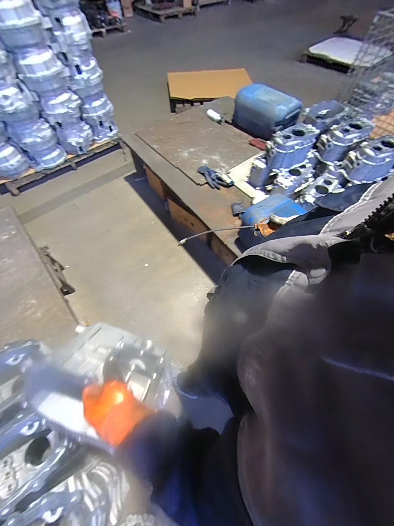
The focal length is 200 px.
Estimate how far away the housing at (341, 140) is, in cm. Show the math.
Edge pixels: (319, 159), (365, 118)
True size ≈ 33.3 cm
Size in pixels = sqrt((365 - 319)^2 + (159 - 118)^2) = 62 px
Distance = focal length * true size / size in pixels = 200 * 33.3 / 62 = 107.4 cm
